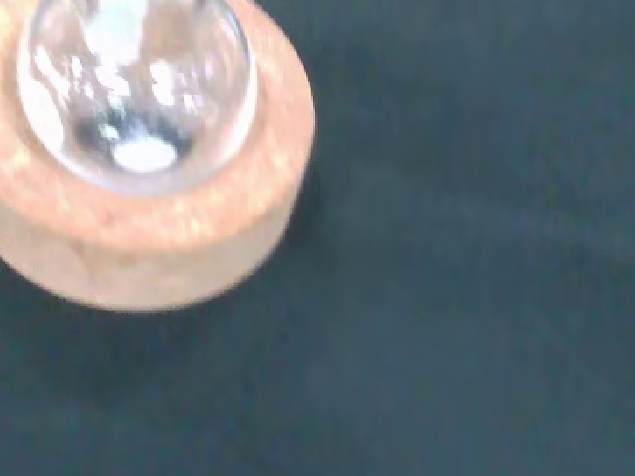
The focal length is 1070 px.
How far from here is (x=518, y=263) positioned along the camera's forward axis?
27.6 centimetres

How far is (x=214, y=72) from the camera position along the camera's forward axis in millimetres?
225

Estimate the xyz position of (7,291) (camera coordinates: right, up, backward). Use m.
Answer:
(-0.068, -0.012, -0.244)

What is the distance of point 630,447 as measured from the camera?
257mm

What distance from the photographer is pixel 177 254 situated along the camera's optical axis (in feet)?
0.74

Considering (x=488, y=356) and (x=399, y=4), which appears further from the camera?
(x=399, y=4)

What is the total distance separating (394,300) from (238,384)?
4.5cm

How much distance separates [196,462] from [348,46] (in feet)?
0.41

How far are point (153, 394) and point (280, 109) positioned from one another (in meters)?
0.07

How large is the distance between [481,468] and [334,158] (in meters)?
0.09

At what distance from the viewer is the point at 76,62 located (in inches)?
8.71

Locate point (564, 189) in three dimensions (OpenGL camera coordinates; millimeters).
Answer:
(68, 13, -291)

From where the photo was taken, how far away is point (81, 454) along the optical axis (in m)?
0.23

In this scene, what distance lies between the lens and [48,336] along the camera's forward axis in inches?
9.46

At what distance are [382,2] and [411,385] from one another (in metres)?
0.12

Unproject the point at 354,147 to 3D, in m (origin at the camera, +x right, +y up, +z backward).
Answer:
(0.010, 0.024, -0.282)

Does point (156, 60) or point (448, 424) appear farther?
point (448, 424)

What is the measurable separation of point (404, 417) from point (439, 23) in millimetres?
122

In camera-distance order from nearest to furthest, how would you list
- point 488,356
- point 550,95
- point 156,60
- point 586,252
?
1. point 156,60
2. point 488,356
3. point 586,252
4. point 550,95

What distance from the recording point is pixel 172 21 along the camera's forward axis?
20.9cm

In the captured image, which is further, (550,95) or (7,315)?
(550,95)

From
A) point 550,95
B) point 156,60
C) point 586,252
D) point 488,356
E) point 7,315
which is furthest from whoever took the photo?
point 550,95

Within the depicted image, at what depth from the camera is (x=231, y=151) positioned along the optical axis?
23.5cm
